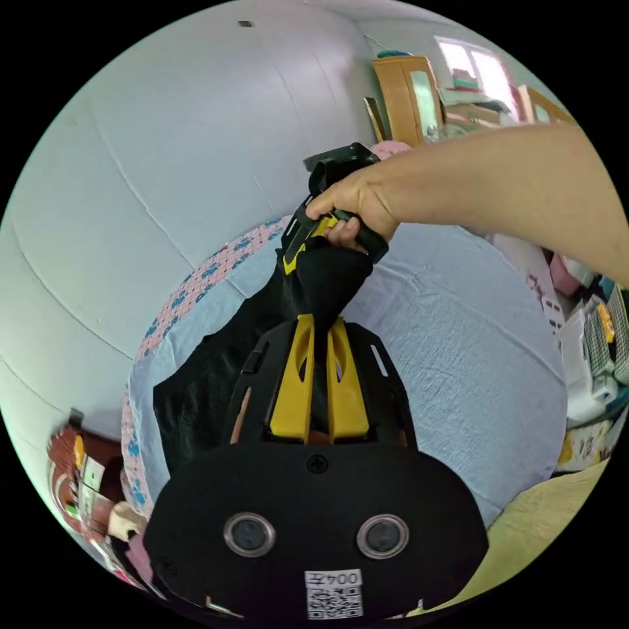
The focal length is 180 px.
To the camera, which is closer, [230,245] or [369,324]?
[369,324]

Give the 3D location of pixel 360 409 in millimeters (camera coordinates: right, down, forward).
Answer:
(17, 36, 67)

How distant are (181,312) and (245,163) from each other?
35.10 inches

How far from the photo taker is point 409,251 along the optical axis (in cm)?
45.4

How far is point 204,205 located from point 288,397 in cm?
108.2

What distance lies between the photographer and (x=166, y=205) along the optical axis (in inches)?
23.50

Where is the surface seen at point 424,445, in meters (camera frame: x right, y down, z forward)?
(0.208, 0.243, 0.273)

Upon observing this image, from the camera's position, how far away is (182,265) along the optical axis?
0.80 metres

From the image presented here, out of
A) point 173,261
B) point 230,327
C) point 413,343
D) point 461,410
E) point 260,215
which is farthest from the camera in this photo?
point 260,215

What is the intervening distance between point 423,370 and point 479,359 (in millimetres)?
143

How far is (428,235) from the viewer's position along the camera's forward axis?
18.07 inches

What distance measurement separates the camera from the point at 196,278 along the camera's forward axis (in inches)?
34.69

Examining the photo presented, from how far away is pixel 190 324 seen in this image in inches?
26.12

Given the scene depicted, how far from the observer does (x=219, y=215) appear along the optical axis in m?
0.84

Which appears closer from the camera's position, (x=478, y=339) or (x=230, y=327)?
(x=478, y=339)

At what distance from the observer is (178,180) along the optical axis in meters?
0.58

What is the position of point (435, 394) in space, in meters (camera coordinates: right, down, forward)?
(0.245, 0.155, 0.318)

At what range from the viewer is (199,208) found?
2.415 ft

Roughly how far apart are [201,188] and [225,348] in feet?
2.74

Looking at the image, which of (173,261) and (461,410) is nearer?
(461,410)

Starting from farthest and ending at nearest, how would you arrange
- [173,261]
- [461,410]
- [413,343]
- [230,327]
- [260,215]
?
[260,215] > [173,261] > [230,327] > [413,343] > [461,410]

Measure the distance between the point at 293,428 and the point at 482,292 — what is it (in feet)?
1.80

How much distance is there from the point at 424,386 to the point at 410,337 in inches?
4.57
